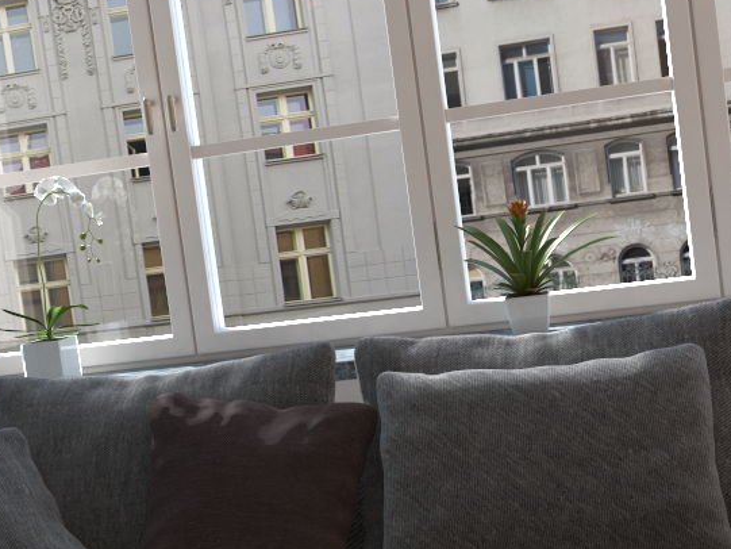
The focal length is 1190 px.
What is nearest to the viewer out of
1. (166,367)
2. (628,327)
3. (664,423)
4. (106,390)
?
(664,423)

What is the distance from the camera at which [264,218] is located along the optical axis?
61213 millimetres

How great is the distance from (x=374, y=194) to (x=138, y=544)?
5741 centimetres

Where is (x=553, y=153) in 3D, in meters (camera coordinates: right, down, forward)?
(9.04, -5.82, 57.73)

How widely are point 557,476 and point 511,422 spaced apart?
0.14 m

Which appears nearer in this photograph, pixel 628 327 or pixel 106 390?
pixel 628 327

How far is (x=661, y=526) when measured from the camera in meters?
2.15

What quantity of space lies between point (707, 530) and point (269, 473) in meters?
0.83

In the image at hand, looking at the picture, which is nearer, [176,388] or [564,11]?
[176,388]

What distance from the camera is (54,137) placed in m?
62.9

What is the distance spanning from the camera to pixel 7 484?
8.07 feet

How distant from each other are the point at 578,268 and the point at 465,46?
12.2 meters

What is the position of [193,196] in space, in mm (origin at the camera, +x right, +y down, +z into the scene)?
(-460, -208, 3196)

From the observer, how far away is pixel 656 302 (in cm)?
300

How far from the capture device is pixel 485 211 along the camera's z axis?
5906 cm

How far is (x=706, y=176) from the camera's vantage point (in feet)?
9.69

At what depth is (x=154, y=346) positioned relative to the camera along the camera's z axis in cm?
325

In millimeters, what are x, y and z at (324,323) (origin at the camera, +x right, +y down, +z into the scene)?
(-107, 131, 3157)

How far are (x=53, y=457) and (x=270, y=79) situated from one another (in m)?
59.1

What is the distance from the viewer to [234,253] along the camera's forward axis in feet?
202

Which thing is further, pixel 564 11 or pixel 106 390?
pixel 564 11

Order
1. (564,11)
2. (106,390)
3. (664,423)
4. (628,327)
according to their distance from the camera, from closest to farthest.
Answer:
(664,423) < (628,327) < (106,390) < (564,11)

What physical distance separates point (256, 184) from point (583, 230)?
16.7 m
